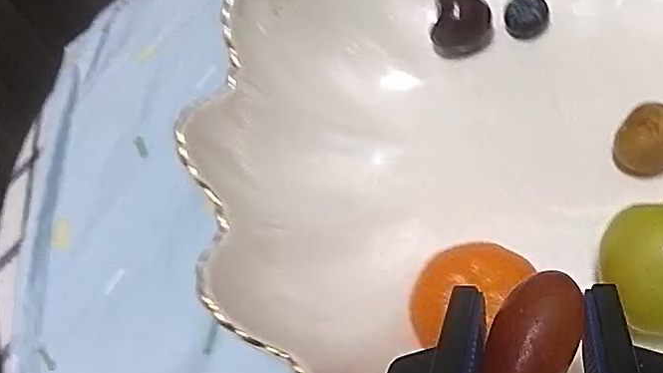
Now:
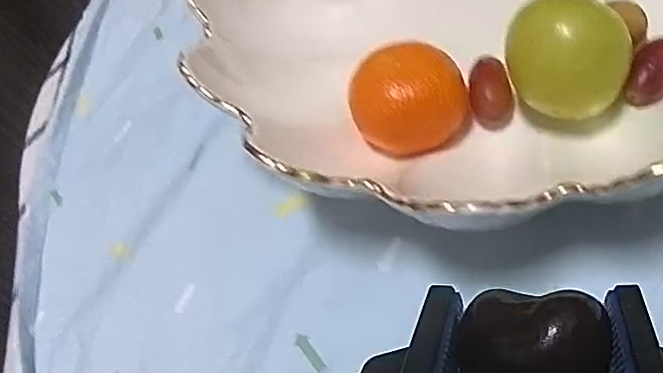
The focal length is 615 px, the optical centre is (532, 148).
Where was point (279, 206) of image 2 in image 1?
out of view
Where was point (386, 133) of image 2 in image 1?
hidden
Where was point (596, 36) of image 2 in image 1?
out of view
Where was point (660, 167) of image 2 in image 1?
out of view
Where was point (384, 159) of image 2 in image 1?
out of view
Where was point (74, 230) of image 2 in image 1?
out of view
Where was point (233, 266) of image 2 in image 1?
out of view
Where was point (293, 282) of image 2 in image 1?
out of view
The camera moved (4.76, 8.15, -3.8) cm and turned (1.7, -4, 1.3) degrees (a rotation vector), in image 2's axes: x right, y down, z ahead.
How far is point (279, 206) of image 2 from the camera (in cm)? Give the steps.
In image 1: out of view, so can't triangulate
Estimated depth ≈ 24.5 cm
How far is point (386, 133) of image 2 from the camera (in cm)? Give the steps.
In image 1: hidden, so can't triangulate
Estimated depth ≈ 22.7 cm
